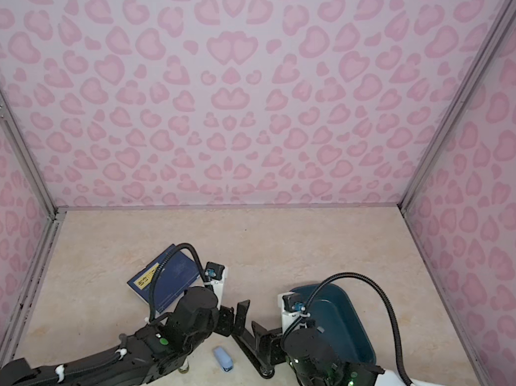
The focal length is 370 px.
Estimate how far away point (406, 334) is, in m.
0.940
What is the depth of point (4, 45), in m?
0.871
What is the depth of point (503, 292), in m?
0.878
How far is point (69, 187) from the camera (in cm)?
120.6
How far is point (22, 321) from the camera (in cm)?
100.1
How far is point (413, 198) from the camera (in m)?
1.211
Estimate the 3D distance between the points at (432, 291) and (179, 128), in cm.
84.6
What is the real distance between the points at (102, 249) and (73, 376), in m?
0.679
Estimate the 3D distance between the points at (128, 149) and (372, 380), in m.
0.869
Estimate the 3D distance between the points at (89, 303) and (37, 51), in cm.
64.5
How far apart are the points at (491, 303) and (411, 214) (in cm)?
41.5
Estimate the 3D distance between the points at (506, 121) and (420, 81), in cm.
21.5
